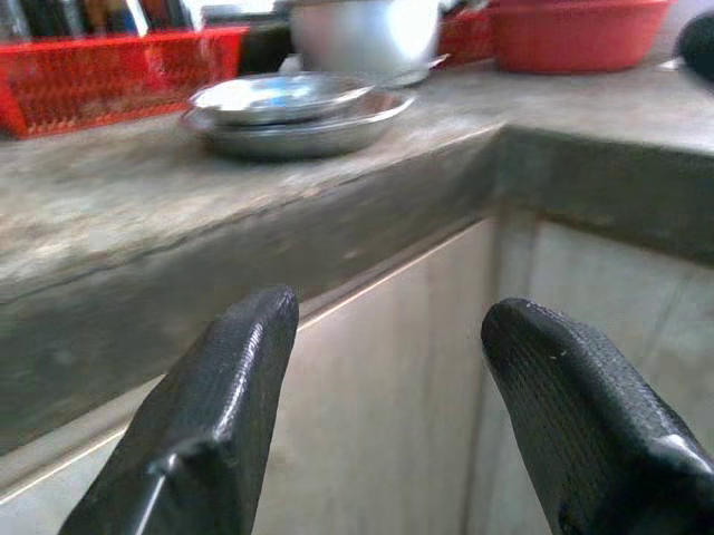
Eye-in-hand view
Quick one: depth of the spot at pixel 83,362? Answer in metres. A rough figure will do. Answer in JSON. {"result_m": 0.22}
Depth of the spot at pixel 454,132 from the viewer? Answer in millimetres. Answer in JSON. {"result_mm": 391}
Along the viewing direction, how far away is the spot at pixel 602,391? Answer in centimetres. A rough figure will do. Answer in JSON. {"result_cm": 6}
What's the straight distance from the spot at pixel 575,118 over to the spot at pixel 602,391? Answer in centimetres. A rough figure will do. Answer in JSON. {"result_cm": 41}
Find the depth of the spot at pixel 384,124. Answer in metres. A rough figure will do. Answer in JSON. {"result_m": 0.35}
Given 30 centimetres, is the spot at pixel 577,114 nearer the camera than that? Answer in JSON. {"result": false}
